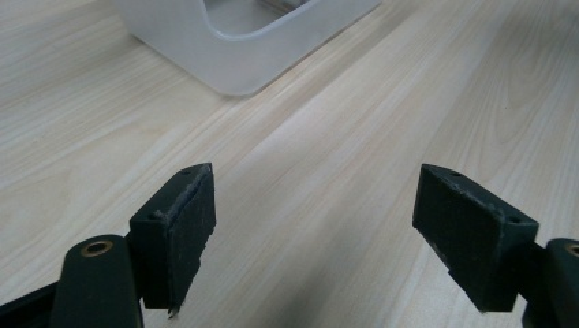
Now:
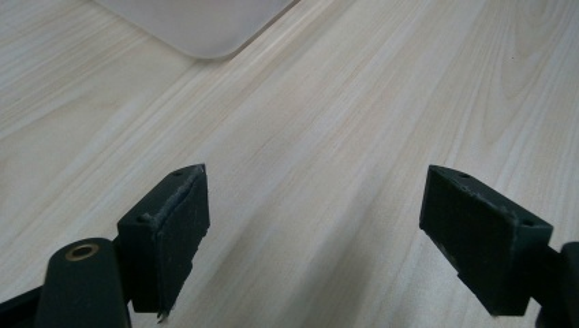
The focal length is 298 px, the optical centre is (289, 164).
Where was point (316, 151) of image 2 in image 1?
[330, 179]
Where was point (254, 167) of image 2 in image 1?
[277, 190]
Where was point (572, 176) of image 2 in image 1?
[559, 215]
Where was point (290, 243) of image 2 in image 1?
[306, 258]
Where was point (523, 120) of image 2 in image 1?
[515, 163]
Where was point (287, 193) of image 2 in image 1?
[304, 214]
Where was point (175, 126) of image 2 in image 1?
[210, 152]
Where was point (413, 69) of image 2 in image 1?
[417, 113]
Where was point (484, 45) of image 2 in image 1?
[480, 96]
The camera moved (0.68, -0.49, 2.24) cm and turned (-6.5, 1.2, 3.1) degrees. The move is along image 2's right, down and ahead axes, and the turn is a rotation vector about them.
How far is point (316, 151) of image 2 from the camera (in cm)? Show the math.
Same point in image 1: (330, 179)
Lens distortion: small
Corrected for the turn = (330, 179) rotated by (6.5, -1.2, -3.1) degrees = (324, 143)
Parallax in x = 324 - 316 = 8 px, too small to triangulate
Estimated depth ~ 14.8 cm
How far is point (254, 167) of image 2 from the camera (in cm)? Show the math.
Same point in image 1: (277, 190)
Lens distortion: small
Corrected for the turn = (277, 190) rotated by (6.5, -1.2, -3.1) degrees = (271, 157)
Parallax in x = 271 - 254 = 17 px
Pixels from centre = 271 - 289 = -18 px
Depth = (focal length * move right - pixels from centre * move ahead) / parallax = (298 * 0.68 - (-18) * 2.24) / 17 = (202.64 - (-40.32)) / 17 = 242.96 / 17 = 14.3 cm
